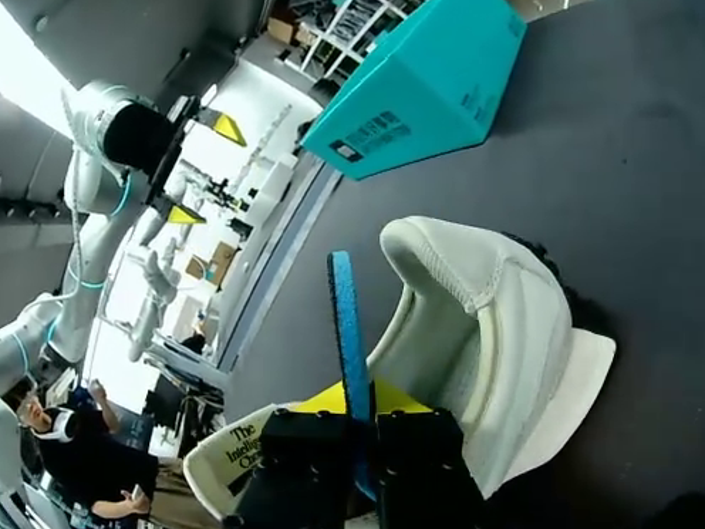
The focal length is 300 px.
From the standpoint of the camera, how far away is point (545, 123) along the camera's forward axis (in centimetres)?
21.7

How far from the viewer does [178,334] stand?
13.339 ft

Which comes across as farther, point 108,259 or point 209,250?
point 209,250

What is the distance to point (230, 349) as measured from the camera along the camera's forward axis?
42.52 inches

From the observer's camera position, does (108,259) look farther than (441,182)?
Yes

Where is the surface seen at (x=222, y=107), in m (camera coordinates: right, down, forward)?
(-2.066, -2.481, 3.931)

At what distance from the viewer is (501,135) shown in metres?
0.27

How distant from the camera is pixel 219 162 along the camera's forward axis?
13.354 ft

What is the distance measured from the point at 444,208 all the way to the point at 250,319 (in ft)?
3.22

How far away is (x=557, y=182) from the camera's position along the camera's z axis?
183 millimetres

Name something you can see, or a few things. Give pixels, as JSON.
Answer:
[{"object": "insole", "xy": [347, 334]}]

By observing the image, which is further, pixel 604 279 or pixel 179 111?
pixel 179 111

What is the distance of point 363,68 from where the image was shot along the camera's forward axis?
582 millimetres

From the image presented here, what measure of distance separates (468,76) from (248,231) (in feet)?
12.20

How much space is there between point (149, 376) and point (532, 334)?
18.511 feet

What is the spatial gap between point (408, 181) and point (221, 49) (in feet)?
17.07

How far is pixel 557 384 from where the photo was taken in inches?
4.73

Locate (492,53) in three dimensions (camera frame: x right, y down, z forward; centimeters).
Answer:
(17.5, -27.3, 28.1)
